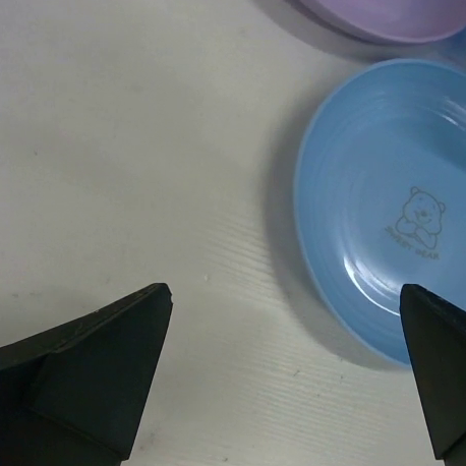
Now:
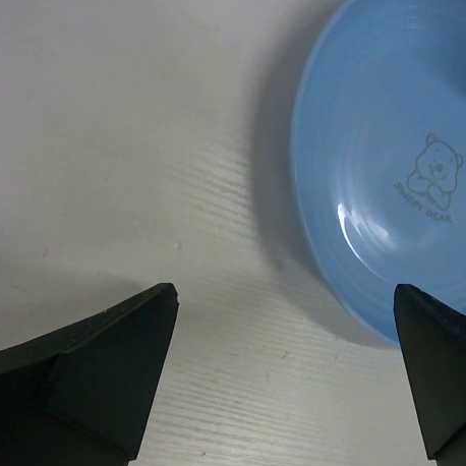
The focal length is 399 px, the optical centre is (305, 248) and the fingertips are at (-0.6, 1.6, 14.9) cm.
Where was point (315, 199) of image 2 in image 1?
[316, 238]
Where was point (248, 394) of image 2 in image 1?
[263, 405]
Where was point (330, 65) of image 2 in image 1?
[325, 134]
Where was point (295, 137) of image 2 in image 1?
[297, 189]
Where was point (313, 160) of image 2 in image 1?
[314, 208]
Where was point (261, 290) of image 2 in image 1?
[274, 316]
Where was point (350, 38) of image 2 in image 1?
[341, 113]
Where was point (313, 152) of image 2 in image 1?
[314, 202]
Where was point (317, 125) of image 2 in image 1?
[317, 181]
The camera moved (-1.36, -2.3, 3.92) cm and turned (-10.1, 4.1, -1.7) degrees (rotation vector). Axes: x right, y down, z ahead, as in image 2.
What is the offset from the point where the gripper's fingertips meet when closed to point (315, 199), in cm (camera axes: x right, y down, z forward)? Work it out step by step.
In image 1: (316, 238)
Lens distortion: small
With the camera's turn undone = (316, 238) rotated by (10.1, -4.1, 1.7) degrees = (289, 166)
Shift in y = 166 − 199 = -33 px
Pixels from centre = 166 − 248 = -82 px
Depth = (focal length × move down − pixels from centre × move ahead) / shift = (399 × (-2.3) − (-82) × 3.92) / (-33) = (-917.7 − (-321.44)) / (-33) = -596.26 / (-33) = 18.1 cm
Right of the camera = (x − centre x) × depth / focal length = (315 − 305) × 18.1 / 399 = 0.5 cm
Down from the camera = (y − centre y) × depth / focal length = (199 − 248) × 18.1 / 399 = -2.2 cm
From the fingertips = (right, down, depth) − fingertips = (0.5, -2.2, 18.1) − (-0.6, 1.6, 14.9) = (1.1, -3.8, 3.2) cm
Is that point where the fingertips would close? no
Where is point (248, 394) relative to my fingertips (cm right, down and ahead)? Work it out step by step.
In image 1: (263, 405)
Lens distortion: small
With the camera's turn undone = (263, 405) rotated by (10.1, -4.1, 1.7) degrees = (233, 328)
Shift in y = 328 − 394 = -66 px
Pixels from centre = 328 − 248 = 80 px
Depth = (focal length × move down − pixels from centre × move ahead) / shift = (399 × (-2.3) − 80 × 3.92) / (-66) = (-917.7 − 313.6) / (-66) = -1231.3 / (-66) = 18.7 cm
Right of the camera = (x − centre x) × depth / focal length = (248 − 305) × 18.7 / 399 = -2.7 cm
Down from the camera = (y − centre y) × depth / focal length = (394 − 248) × 18.7 / 399 = 6.8 cm
From the fingertips = (right, down, depth) − fingertips = (-2.7, 6.8, 18.7) − (-0.6, 1.6, 14.9) = (-2.1, 5.2, 3.8) cm
Is that point where the fingertips would close? no
